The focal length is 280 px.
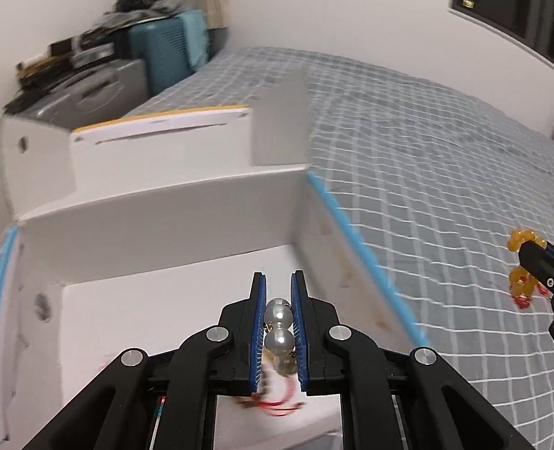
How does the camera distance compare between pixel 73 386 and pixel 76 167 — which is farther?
pixel 76 167

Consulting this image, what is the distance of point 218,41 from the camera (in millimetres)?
1074

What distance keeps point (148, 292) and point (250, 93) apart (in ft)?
2.288

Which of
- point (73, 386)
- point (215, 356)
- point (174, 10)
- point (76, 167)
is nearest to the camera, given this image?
point (215, 356)

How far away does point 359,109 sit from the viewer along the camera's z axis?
2.527 ft

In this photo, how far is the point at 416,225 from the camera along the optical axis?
1.360 feet

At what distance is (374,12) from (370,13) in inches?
0.71

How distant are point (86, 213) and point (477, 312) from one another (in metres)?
0.496

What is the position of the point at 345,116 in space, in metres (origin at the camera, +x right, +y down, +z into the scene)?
(0.193, -0.306, 0.722)

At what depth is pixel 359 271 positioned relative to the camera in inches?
8.97

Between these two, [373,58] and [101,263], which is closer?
[101,263]

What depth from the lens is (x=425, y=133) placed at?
71.5 centimetres

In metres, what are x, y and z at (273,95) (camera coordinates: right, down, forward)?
(-0.005, -0.188, 0.370)

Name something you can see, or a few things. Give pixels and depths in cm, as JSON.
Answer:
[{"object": "open white box", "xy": [153, 236], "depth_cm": 28.0}]

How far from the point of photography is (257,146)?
47.8cm

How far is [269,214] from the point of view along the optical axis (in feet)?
1.043

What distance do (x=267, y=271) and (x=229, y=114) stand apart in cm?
29.5

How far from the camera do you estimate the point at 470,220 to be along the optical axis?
1.451 feet
